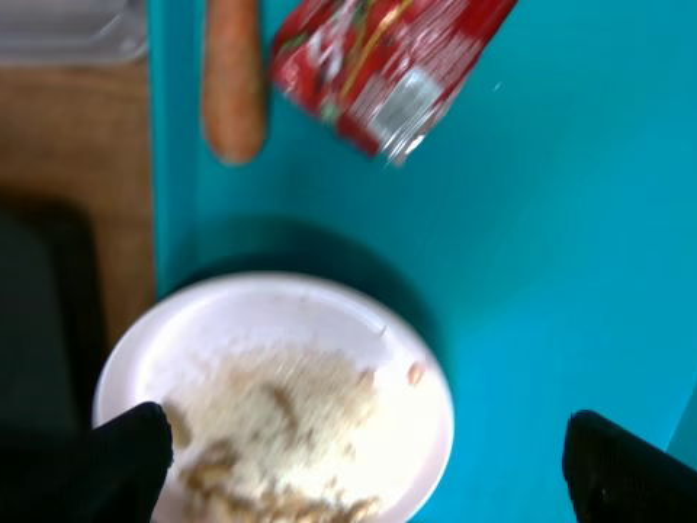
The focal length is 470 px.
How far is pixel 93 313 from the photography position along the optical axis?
0.262 meters

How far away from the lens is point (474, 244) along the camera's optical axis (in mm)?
229

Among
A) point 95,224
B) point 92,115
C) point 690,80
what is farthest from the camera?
point 95,224

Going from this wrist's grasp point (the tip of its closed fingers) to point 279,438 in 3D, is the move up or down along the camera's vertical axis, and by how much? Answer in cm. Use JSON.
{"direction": "down", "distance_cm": 6.3}

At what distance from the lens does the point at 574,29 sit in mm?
191

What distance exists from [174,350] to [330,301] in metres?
0.089

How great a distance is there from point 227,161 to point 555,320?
0.586ft

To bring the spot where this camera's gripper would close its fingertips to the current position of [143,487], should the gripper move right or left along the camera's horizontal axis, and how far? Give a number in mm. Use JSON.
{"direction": "left", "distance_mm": 41}

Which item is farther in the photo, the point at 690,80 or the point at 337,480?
the point at 337,480

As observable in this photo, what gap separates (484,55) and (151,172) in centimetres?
16.6

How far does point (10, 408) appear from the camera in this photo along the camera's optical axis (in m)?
0.299

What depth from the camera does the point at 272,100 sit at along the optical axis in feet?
0.711

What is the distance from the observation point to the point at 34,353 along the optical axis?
281mm

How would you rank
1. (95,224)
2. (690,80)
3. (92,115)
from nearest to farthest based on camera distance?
(690,80), (92,115), (95,224)

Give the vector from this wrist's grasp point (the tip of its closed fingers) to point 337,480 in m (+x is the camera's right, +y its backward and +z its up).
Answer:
(-0.009, -0.174, -0.091)

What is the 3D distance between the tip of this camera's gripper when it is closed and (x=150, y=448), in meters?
0.041

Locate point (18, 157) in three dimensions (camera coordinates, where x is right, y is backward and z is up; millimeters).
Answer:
(-166, -243, 52)

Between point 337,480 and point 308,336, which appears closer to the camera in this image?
point 308,336

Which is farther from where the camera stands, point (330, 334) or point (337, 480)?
point (337, 480)

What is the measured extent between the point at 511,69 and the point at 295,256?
0.437 feet

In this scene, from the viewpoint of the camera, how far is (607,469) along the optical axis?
0.077m

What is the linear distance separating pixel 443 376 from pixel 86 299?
0.628 feet

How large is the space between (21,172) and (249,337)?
5.65 inches

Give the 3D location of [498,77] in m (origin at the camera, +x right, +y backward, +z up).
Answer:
(0.065, -0.201, 0.080)

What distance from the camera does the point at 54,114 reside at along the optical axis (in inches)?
9.19

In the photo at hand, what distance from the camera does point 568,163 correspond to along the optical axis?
0.690 ft

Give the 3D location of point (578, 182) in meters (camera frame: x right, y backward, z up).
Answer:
(0.106, -0.213, 0.037)
